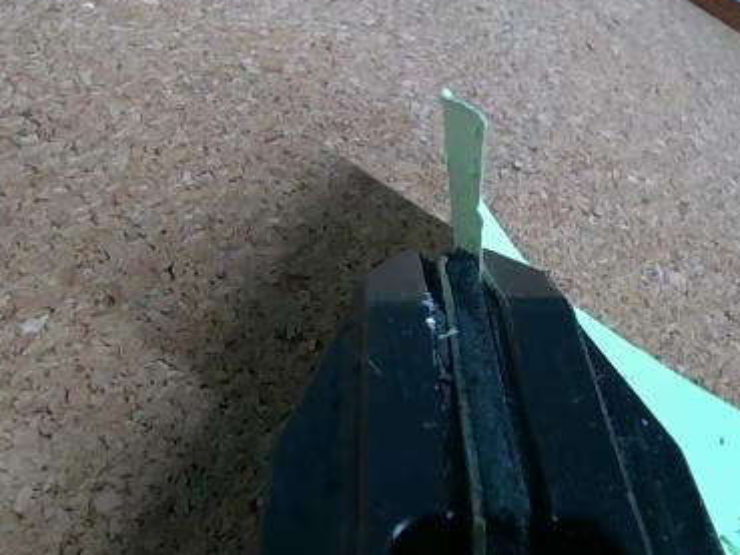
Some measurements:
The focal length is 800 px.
1. For this image, is the camera closer to the surface at [211, 529] or not, when compared with the surface at [372, 17]?
yep
2. am i right that the surface at [706, 397] is further from camera than the surface at [41, 521]
yep
3. Compute the depth of the surface at [287, 499] in camera coordinates.
2.8 inches
4. closest to cam between the surface at [550, 367] and the surface at [47, 241]?
the surface at [550, 367]
